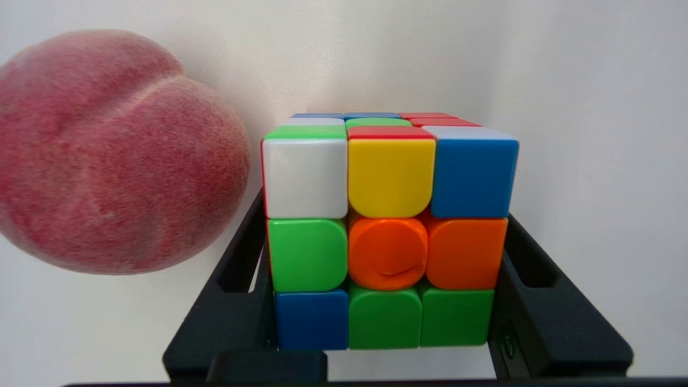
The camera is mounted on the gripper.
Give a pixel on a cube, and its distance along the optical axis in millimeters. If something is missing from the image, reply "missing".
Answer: (387, 230), 84 mm
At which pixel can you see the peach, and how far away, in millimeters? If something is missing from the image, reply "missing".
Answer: (113, 156), 81 mm
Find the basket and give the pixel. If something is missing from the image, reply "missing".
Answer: missing
